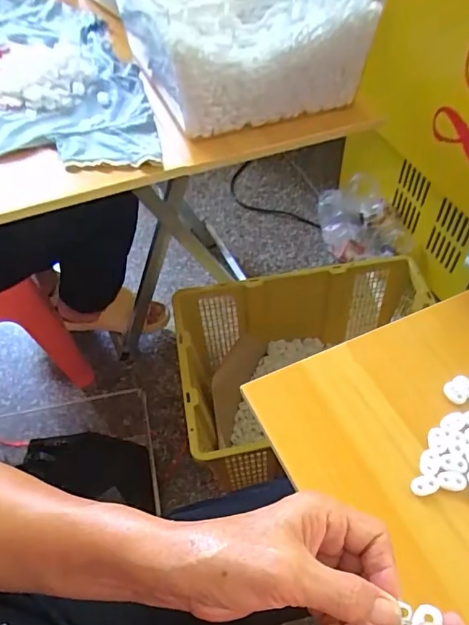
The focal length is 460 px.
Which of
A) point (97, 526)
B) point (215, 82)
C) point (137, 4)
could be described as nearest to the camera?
point (97, 526)

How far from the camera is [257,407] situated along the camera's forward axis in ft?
1.366

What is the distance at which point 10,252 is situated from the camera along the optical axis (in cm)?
81.2

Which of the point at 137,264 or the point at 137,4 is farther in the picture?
the point at 137,264

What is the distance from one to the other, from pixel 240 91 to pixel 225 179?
36.07 inches

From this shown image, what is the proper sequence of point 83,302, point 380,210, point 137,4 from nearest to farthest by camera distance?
1. point 137,4
2. point 83,302
3. point 380,210

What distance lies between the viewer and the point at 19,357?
3.686 feet

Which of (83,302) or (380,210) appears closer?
(83,302)

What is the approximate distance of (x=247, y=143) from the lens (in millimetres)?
660

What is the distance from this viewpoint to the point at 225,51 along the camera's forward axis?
1.949 ft

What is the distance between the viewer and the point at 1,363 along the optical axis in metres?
1.113

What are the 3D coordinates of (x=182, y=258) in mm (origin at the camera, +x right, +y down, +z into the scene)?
(-128, -116, 1285)

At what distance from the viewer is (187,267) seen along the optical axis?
4.122ft

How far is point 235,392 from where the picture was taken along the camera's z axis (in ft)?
3.059

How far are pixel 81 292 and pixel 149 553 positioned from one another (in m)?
0.883

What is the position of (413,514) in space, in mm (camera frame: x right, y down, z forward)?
(146, 166, 341)

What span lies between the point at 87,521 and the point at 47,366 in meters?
0.899

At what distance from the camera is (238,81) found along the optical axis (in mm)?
625

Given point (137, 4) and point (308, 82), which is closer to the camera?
point (308, 82)

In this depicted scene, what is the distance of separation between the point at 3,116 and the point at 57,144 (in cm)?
9.7

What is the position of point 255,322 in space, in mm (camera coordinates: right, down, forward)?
(45, 33, 946)

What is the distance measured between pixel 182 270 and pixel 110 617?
3.090 feet

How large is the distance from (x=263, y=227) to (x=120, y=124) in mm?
697
